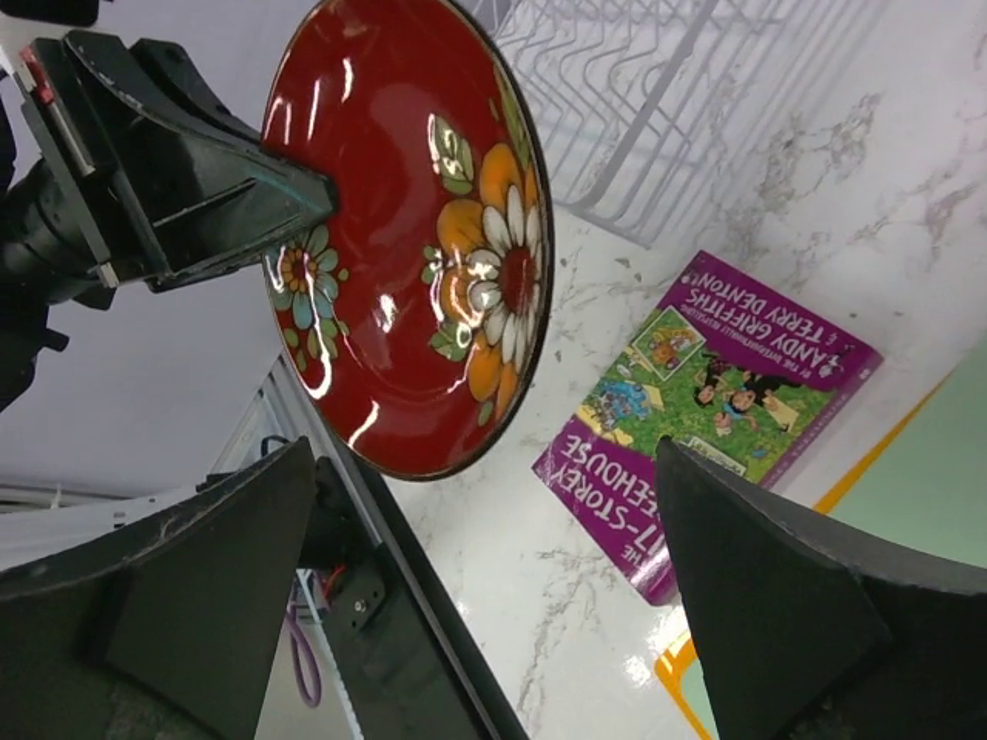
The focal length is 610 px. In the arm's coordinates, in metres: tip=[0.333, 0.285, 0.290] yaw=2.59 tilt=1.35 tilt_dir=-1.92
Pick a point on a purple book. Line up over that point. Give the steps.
Purple book: at (731, 370)
Spot straight below the gripper: (802, 550)
Offset right in the picture ≈ -0.013 m
Offset up in the picture ≈ 0.106 m
Picture right, in the arm's axes = (cos(yaw), sin(yaw)) = (cos(2.59), sin(2.59)) = (-0.852, 0.524)
Picture up, in the arm's axes = (-sin(yaw), cos(yaw)) = (-0.524, -0.852)
Move = offset right × picture right + offset up × picture up = -0.013 × (-0.852, 0.524) + 0.106 × (-0.524, -0.852) = (-0.044, -0.097) m
Target = tip + move = (0.333, 0.285) + (-0.044, -0.097) = (0.289, 0.188) m
Length of the move = √((-0.044)² + (-0.097)²) = 0.107 m
Lined up before moving (within 0.02 m)? 0.107 ≥ 0.02, so no
